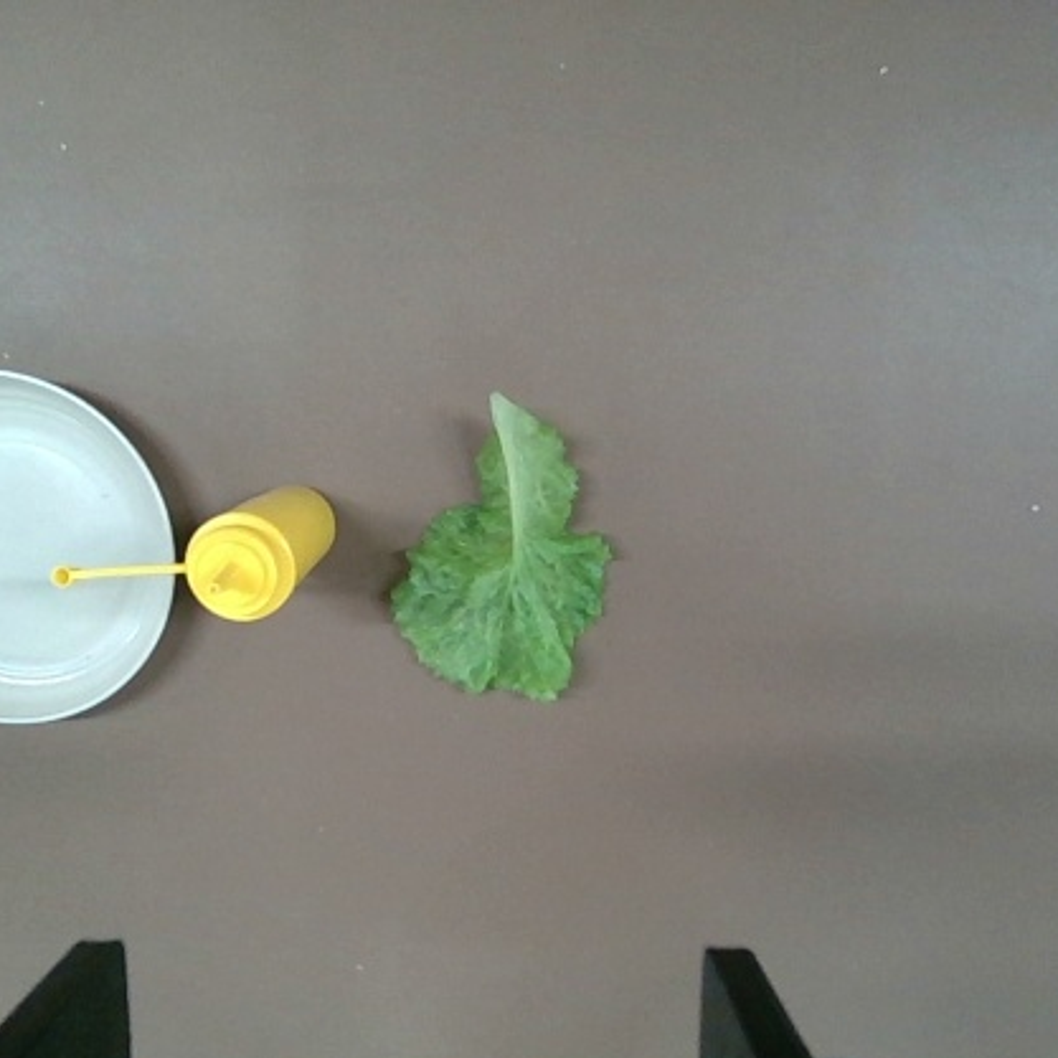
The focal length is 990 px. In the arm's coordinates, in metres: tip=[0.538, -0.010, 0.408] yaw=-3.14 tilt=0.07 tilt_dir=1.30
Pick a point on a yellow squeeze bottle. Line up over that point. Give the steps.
Yellow squeeze bottle: at (257, 551)
Going straight down, the gripper lands at: (475, 590)
Gap right in the picture: about -0.088 m
Gap up in the picture: about 0.039 m
Picture right, in the arm's axes = (cos(yaw), sin(yaw)) = (cos(-3.14), sin(-3.14)) = (-1.000, -0.002)
Picture up, in the arm's axes = (-sin(yaw), cos(yaw)) = (0.002, -1.000)
Move = gap right * picture right + gap up * picture up = -0.088 * (-1.000, -0.002) + 0.039 * (0.002, -1.000) = (0.088, -0.039) m
Goal = tip + move = (0.538, -0.010) + (0.088, -0.039) = (0.626, -0.049) m
Length of the move = sqrt(0.088^2 + (-0.039)^2) = 0.096 m
Lined up before the move (within 0.02 m)? 0.096 >= 0.02, so no
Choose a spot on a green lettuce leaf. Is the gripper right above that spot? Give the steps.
Green lettuce leaf: at (503, 572)
Going straight down, the gripper lands at: (475, 590)
Gap right in the picture: about 0.016 m
Gap up in the picture: about 0.010 m
Picture right, in the arm's axes = (cos(yaw), sin(yaw)) = (cos(-3.14), sin(-3.14)) = (-1.000, -0.002)
Picture up, in the arm's axes = (-sin(yaw), cos(yaw)) = (0.002, -1.000)
Move = gap right * picture right + gap up * picture up = 0.016 * (-1.000, -0.002) + 0.010 * (0.002, -1.000) = (-0.016, -0.010) m
Goal = tip + move = (0.538, -0.010) + (-0.016, -0.010) = (0.522, -0.020) m
Length of the move = sqrt((-0.016)^2 + (-0.010)^2) = 0.019 m
Lined up (within 0.02 m)? 0.019 < 0.02, so yes
